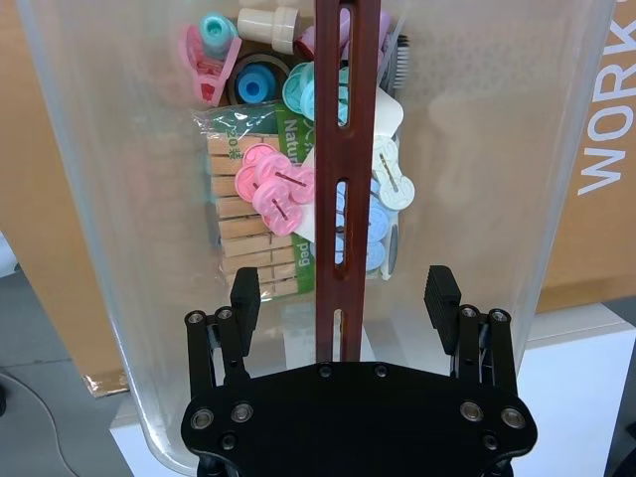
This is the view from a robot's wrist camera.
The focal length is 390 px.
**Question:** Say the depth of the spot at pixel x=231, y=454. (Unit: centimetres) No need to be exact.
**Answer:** 10 cm

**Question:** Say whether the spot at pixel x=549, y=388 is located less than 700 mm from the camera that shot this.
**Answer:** yes

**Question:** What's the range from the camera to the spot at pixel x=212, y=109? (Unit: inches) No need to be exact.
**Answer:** 11 in

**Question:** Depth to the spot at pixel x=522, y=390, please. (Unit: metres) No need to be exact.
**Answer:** 0.39 m

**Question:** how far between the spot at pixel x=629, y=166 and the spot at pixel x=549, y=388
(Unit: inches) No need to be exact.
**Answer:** 9 in

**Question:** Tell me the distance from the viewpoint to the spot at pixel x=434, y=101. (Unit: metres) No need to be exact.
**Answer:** 0.30 m

